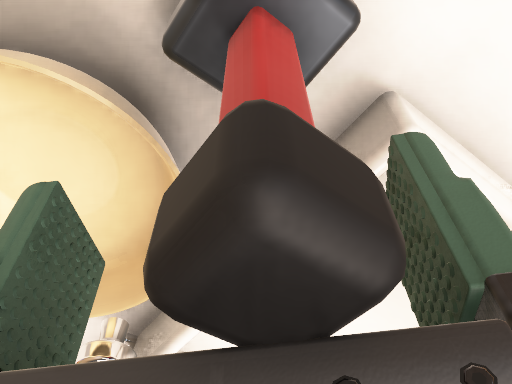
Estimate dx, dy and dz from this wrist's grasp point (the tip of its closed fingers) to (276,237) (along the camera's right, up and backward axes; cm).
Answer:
(1.0, -0.1, 7.9)

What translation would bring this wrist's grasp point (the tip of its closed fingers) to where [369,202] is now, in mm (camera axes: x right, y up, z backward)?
(24, 3, 70)

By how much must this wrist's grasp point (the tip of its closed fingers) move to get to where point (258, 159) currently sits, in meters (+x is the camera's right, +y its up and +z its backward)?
(0.008, 0.008, 0.078)

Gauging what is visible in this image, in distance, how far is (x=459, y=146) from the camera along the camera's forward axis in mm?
212

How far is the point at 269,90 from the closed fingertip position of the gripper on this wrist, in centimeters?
4.9

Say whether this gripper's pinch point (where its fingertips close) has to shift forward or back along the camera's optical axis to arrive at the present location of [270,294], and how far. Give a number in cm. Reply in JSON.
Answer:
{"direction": "back", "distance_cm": 7.3}

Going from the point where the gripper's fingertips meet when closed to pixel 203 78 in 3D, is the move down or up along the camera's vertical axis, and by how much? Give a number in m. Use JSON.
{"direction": "up", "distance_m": 0.048}

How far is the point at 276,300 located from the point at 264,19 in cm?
10.0

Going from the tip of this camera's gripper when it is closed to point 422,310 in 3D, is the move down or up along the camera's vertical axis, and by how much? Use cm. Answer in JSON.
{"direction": "down", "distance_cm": 2.5}

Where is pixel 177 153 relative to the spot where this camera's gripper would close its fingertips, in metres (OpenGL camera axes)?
(-0.033, 0.024, -0.085)

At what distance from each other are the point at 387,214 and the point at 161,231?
0.034 m

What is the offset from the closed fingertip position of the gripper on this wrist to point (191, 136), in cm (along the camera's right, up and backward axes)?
(-2.5, 3.2, -7.9)

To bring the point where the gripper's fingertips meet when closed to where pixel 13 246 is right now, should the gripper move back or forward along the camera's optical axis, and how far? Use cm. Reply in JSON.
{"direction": "back", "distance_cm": 2.9}

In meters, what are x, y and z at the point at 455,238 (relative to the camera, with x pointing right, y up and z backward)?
(0.041, -0.009, -0.085)

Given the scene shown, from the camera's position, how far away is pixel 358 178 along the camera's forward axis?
0.065 meters

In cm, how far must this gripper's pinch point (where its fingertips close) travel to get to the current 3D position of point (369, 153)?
8.2

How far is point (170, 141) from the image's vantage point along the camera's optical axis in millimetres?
212

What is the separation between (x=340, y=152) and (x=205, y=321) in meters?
0.034

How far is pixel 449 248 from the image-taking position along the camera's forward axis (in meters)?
0.084

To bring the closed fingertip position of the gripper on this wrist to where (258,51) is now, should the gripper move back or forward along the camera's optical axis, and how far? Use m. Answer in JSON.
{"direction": "back", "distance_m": 0.023}
